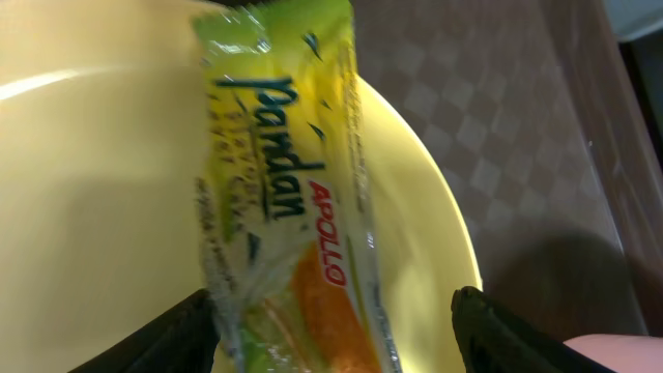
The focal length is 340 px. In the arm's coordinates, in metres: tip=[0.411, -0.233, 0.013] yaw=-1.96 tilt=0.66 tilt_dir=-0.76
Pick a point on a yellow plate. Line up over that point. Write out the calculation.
Yellow plate: pixel (102, 99)
Where the gripper would land: (329, 305)
Gap right in the image ≈ -0.065 m
Gap up in the image ≈ 0.056 m
Image right, in the arm's axes = (cos(yaw), sin(yaw)) = (cos(-1.96), sin(-1.96)) = (-0.379, -0.925)
Image up, in the arm's axes = (-sin(yaw), cos(yaw)) = (0.925, -0.379)
Move = gap right × image right + gap up × image up = -0.065 × (-0.379, -0.925) + 0.056 × (0.925, -0.379) = (0.076, 0.039) m
Target = tip + move = (0.411, -0.233) + (0.076, 0.039) = (0.487, -0.194) m
Length of the move = √(0.076² + 0.039²) = 0.085 m
Lined up before moving (within 0.02 m)? 0.085 ≥ 0.02, so no
